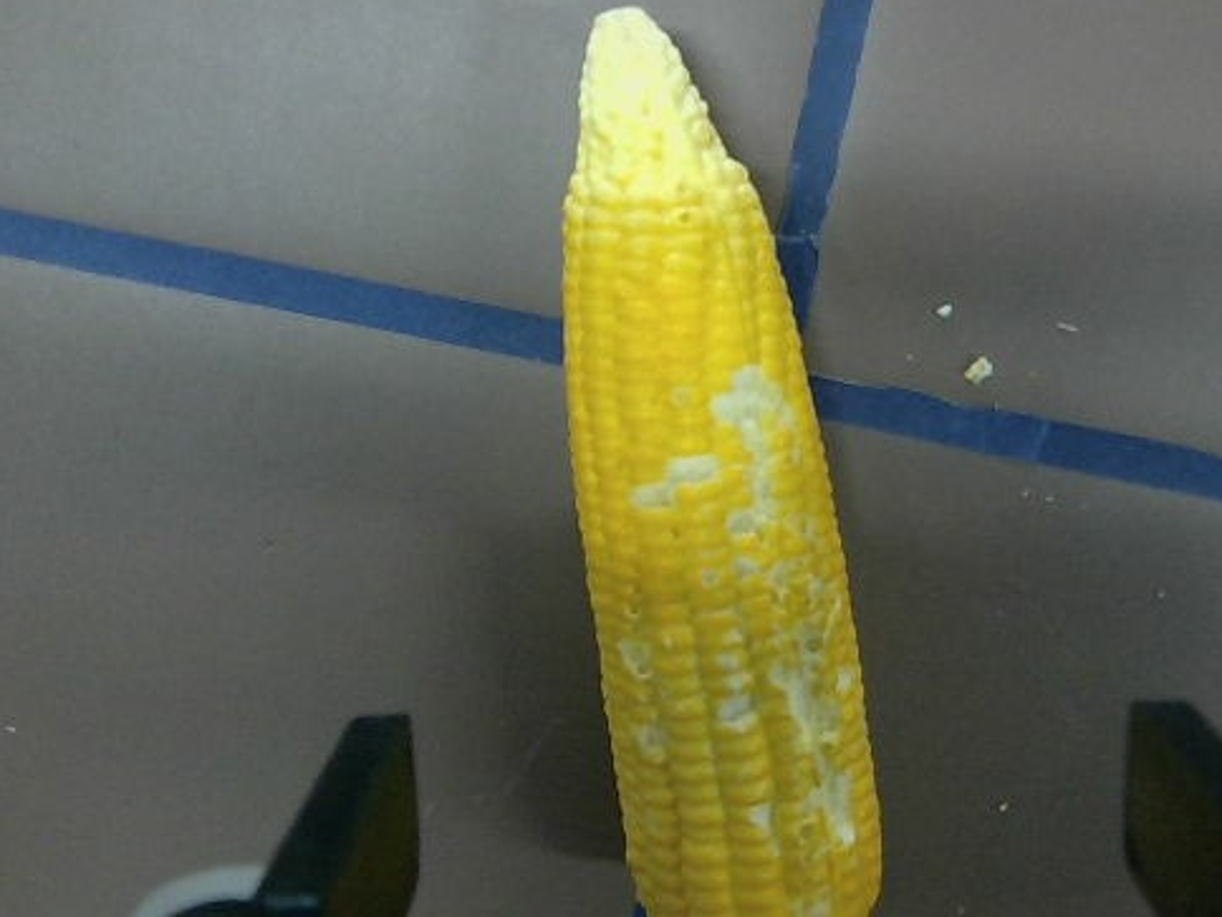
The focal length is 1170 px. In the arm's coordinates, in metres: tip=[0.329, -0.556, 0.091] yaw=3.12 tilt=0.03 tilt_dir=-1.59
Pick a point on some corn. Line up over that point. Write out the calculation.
Corn: at (730, 683)
Going straight down, the gripper lands at: (741, 621)
Error right in the image: about -0.003 m
Error up in the image: about -0.011 m
Image right, in the arm's axes = (cos(yaw), sin(yaw)) = (cos(3.12), sin(3.12)) = (-1.000, 0.022)
Image up, in the arm's axes = (-sin(yaw), cos(yaw)) = (-0.022, -1.000)
Move = error right * image right + error up * image up = -0.003 * (-1.000, 0.022) + (-0.011) * (-0.022, -1.000) = (0.003, 0.011) m
Target = tip + move = (0.329, -0.556) + (0.003, 0.011) = (0.332, -0.545) m
Length of the move = sqrt(0.003^2 + 0.011^2) = 0.011 m
Lined up already (within 0.02 m)? 0.011 < 0.02, so yes
